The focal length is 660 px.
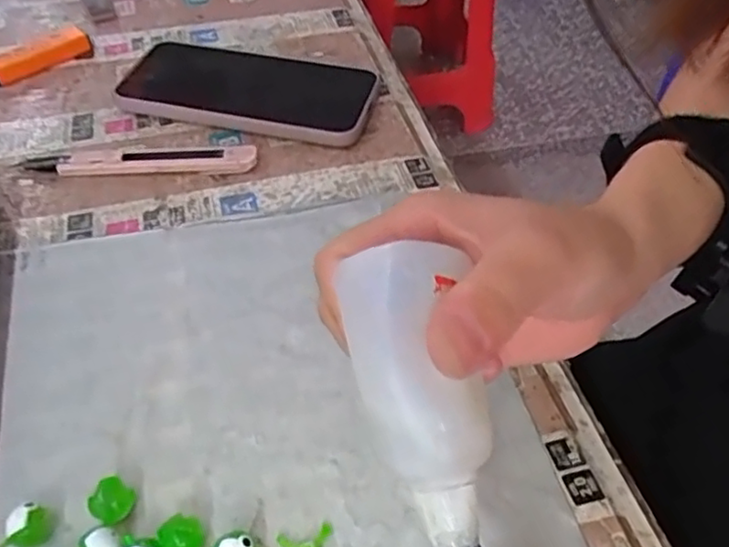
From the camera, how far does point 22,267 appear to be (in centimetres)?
33.7

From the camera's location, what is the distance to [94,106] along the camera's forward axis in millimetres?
435

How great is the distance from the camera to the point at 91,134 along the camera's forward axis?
41.7cm

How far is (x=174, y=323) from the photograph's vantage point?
1.016ft

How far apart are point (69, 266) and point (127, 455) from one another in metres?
0.116

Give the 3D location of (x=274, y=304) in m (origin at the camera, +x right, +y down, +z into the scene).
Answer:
(-0.043, 0.015, 0.321)

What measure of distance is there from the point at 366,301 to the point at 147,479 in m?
0.141

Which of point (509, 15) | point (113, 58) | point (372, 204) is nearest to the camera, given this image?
point (372, 204)

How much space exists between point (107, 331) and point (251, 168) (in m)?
0.130

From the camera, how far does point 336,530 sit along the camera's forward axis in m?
0.243

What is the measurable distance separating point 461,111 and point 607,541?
169.6 cm

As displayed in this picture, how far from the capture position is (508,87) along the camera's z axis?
2.019m

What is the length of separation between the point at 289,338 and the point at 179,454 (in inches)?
2.74

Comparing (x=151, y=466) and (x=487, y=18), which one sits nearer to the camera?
(x=151, y=466)

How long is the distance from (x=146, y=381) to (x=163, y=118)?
0.199 m

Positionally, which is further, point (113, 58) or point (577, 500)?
point (113, 58)

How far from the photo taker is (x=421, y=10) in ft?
6.400

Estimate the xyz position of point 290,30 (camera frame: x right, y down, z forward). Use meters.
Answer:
(-0.056, -0.185, 0.504)

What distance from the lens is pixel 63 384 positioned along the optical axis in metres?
0.289

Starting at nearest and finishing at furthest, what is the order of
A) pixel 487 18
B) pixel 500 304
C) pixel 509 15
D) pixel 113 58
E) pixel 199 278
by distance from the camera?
pixel 500 304 < pixel 199 278 < pixel 113 58 < pixel 487 18 < pixel 509 15

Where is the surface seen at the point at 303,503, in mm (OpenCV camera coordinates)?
(-23, 87, 251)

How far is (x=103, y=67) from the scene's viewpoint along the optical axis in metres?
0.472

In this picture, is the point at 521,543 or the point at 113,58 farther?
the point at 113,58
